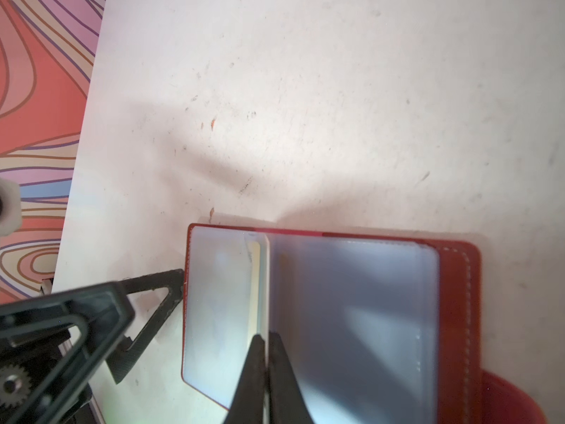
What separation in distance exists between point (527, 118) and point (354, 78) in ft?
0.209

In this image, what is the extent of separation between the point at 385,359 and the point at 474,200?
6.4cm

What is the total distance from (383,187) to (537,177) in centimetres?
4.5

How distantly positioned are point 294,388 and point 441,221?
0.252ft

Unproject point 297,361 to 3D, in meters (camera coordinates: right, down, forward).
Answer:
(0.006, 0.068, 0.116)

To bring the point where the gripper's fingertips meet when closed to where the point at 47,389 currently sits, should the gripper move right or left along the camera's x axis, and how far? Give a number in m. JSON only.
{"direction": "left", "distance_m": 0.075}

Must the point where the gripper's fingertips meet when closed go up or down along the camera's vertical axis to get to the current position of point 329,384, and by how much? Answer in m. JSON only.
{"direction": "down", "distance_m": 0.021}

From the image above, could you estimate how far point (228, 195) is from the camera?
15.6cm

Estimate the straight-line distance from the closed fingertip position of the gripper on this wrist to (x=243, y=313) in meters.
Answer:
0.043

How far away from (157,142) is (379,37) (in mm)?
189

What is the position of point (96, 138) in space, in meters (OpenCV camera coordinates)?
(-0.251, -0.092, 0.298)

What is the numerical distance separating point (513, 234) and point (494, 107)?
42mm

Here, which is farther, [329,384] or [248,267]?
[248,267]

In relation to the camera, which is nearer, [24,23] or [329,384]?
[329,384]

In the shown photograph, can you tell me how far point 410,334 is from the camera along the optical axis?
9.1 centimetres

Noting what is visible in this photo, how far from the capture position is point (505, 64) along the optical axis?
0.090 m

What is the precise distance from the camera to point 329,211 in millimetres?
118

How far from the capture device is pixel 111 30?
0.995 ft

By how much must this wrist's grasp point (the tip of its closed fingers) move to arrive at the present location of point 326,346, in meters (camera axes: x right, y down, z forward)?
(0.029, 0.006, 0.014)

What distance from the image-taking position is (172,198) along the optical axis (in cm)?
19.1

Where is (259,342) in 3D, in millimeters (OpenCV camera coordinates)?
(-9, 44, 85)

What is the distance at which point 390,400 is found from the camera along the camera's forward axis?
0.093m

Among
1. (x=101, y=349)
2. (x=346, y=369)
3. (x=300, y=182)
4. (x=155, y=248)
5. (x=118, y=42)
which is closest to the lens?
(x=101, y=349)

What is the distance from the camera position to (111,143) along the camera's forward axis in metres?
0.270

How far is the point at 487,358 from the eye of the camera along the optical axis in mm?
87

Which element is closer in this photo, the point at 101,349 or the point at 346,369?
the point at 101,349

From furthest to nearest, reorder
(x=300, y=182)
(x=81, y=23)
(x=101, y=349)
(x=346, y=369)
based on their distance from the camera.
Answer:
(x=81, y=23), (x=300, y=182), (x=346, y=369), (x=101, y=349)
